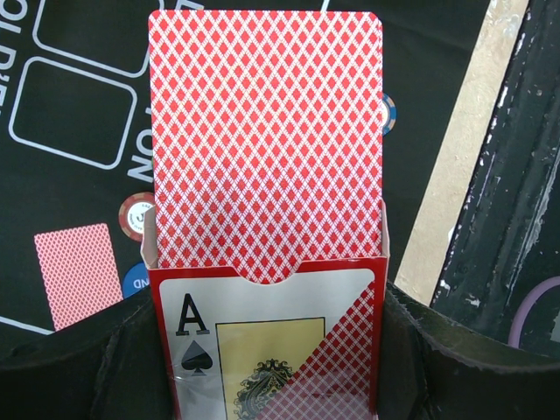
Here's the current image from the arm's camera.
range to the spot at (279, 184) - 10 centimetres.
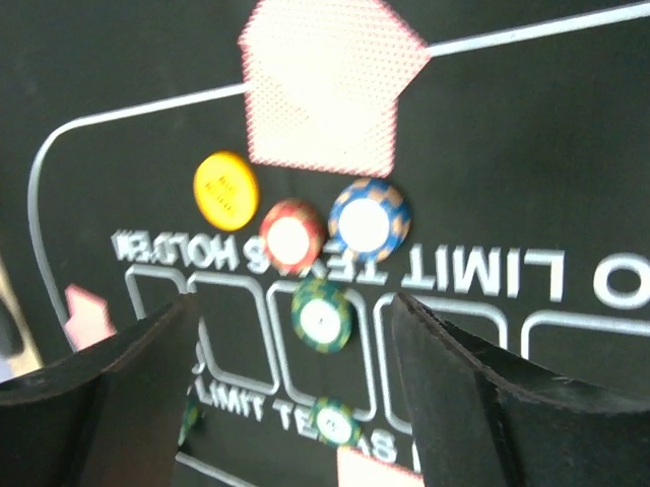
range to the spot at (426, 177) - 22 centimetres.
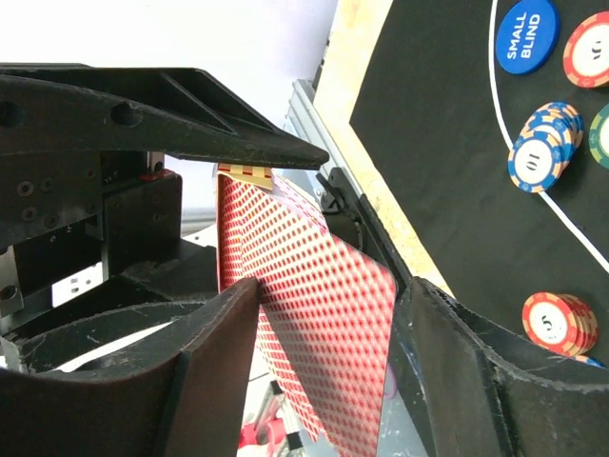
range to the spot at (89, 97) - 14 centimetres.
